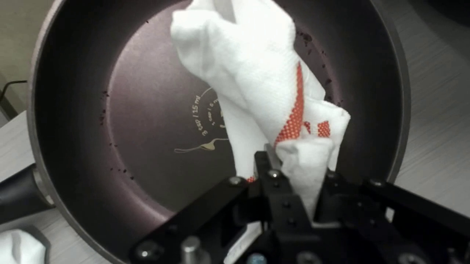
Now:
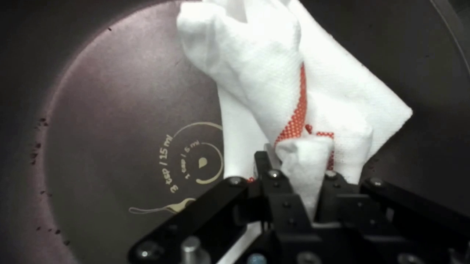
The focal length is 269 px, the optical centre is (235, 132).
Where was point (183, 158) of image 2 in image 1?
[209, 111]
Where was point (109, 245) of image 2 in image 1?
[163, 176]
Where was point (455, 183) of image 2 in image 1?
[387, 104]
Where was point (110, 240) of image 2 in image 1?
[162, 173]
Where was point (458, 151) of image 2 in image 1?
[387, 84]
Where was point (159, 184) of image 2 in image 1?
[194, 131]
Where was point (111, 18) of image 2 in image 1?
[147, 12]
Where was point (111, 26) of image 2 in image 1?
[148, 19]
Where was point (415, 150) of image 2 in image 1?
[364, 88]
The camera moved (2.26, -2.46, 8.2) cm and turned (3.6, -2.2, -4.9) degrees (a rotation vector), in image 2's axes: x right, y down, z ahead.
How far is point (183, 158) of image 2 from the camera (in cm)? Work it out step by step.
Match in image 1: (209, 111)
Lens distortion: small
Without the rotation = (209, 111) rotated by (-3.6, 2.2, 4.9) degrees = (221, 126)
Parallax in x = 221 - 183 = 38 px
Pixels from centre = 221 - 235 = -14 px
Depth = (focal length * move right - pixels from centre * move ahead) / parallax = (269 * 2.26 - (-14) * 8.2) / 38 = (607.94 - (-114.8)) / 38 = 722.74 / 38 = 19.0 cm
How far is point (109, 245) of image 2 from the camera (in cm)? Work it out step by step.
Match in image 1: (163, 176)
Lens distortion: small
Without the rotation = (163, 176) rotated by (-3.6, 2.2, 4.9) degrees = (169, 187)
Parallax in x = 169 - 109 = 60 px
Pixels from centre = 169 - 235 = -66 px
Depth = (focal length * move right - pixels from centre * move ahead) / parallax = (269 * 2.26 - (-66) * 8.2) / 60 = (607.94 - (-541.2)) / 60 = 1149.14 / 60 = 19.2 cm
